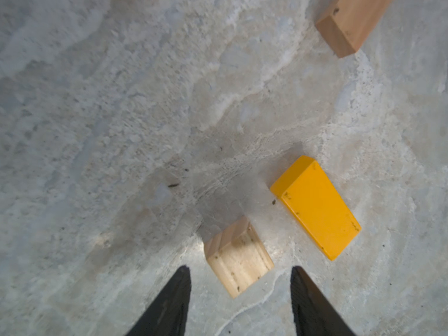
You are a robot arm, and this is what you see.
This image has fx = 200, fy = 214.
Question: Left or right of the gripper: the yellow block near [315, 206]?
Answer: right

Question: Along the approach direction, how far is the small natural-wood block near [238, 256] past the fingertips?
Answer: 11 millimetres

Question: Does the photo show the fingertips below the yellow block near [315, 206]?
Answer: yes

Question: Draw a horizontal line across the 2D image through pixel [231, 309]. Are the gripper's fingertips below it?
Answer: no

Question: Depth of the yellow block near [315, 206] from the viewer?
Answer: 115 millimetres

